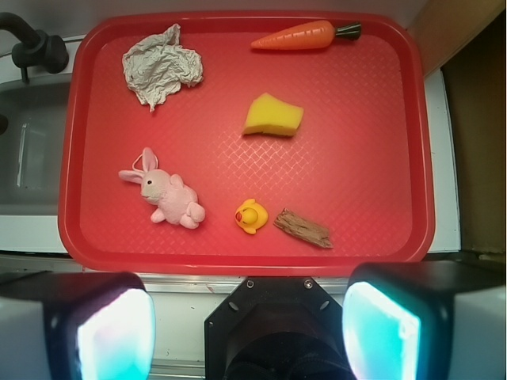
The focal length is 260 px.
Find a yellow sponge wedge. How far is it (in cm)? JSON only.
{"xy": [273, 115], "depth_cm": 29.2}
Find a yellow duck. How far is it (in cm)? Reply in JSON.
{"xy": [251, 215], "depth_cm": 28.7}
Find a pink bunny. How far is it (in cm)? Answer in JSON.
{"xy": [165, 192], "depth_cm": 28.3}
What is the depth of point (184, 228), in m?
0.304
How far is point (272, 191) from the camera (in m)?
0.306
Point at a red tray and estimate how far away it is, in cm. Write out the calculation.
Location: (364, 197)
Edge pixels: (65, 143), (428, 143)
Size in the image = 428 − 65 = 363 px
Actual size ≈ 43.3 cm
Depth = focal length × actual size / size in the image = 260 × 43.3 / 363 = 31.0 cm
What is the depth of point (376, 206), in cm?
30.3
